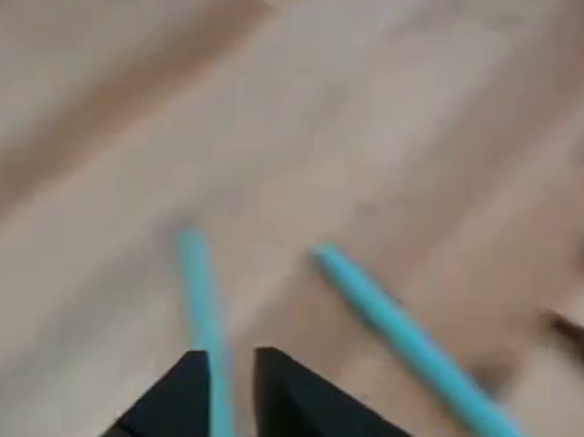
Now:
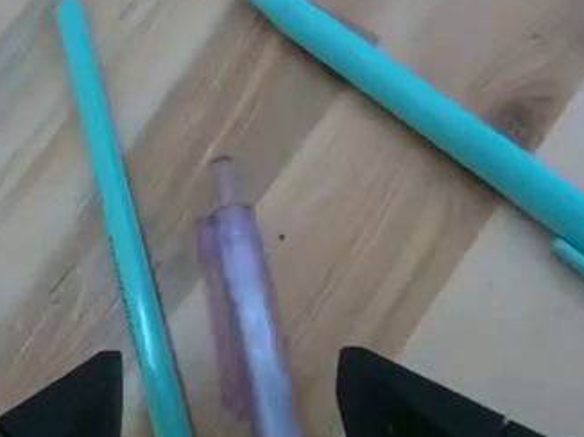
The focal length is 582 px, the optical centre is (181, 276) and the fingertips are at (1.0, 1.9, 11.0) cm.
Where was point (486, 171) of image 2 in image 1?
[457, 404]
